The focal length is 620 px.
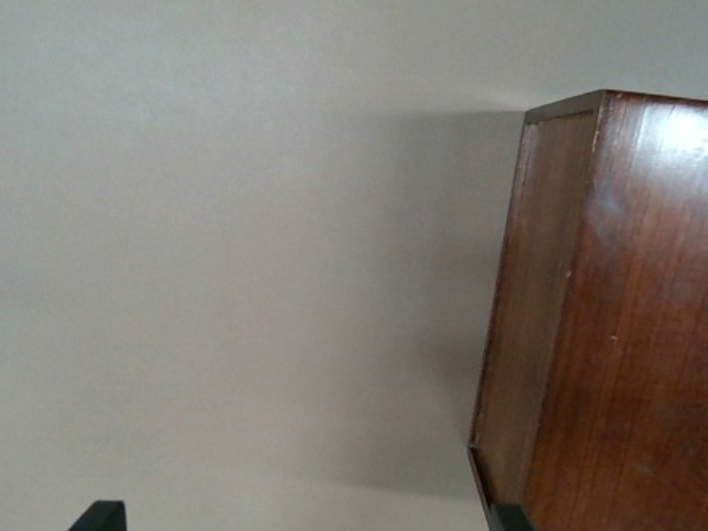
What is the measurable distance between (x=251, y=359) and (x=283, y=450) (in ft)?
0.350

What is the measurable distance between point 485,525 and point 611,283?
14.94 inches

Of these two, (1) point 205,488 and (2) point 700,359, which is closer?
(2) point 700,359

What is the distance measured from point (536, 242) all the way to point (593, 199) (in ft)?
0.351

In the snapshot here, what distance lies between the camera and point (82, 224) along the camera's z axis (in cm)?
62.0

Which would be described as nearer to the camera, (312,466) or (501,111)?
(501,111)

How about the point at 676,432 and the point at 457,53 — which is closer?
the point at 676,432

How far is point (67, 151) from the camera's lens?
0.608 meters

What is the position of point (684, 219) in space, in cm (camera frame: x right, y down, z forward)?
(20.5, -2.8, 38.6)

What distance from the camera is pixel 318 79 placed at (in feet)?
1.926

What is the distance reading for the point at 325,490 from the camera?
659 millimetres

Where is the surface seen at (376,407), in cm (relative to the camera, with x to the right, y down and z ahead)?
(2.3, 14.8, 64.0)

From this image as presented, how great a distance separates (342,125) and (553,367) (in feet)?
1.008

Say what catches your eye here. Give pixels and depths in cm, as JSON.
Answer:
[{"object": "wooden box", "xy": [694, 362], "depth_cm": 40.1}]

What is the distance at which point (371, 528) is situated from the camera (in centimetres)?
66.5

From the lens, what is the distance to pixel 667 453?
0.413 m

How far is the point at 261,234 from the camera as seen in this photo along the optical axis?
0.614 metres

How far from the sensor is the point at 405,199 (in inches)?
23.71
